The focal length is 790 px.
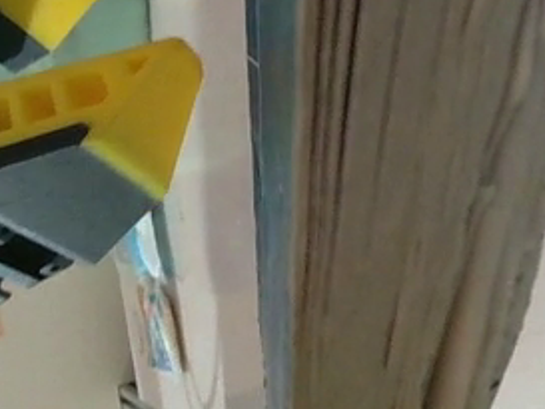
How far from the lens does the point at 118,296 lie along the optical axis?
0.88 metres

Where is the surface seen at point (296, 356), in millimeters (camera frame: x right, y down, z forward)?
(2, 11, 57)

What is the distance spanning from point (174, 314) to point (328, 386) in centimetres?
63.7

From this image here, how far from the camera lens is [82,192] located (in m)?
0.20

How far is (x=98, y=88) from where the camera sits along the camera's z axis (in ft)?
0.66

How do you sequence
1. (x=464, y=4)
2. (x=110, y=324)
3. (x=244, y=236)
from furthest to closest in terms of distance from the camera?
(x=110, y=324), (x=244, y=236), (x=464, y=4)

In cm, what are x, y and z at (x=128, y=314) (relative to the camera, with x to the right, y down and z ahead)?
(-14.4, 11.1, 80.1)

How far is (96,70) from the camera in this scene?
7.82 inches

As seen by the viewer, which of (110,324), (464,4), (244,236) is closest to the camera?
(464,4)

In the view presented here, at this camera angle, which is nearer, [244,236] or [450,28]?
[450,28]

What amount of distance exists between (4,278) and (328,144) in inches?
7.87

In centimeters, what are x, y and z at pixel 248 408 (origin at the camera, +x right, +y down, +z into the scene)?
(-1.7, 15.0, 57.4)

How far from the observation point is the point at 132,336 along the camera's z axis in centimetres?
79.8

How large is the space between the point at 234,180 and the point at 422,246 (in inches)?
19.03

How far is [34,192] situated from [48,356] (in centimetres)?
69.6

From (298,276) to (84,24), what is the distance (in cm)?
59.3

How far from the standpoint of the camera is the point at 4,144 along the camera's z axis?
7.48 inches

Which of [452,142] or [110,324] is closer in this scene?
[452,142]

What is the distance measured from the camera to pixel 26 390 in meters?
0.84

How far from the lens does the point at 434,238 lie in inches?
2.19

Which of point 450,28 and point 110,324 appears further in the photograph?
point 110,324

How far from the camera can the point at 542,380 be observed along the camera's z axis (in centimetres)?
30.7
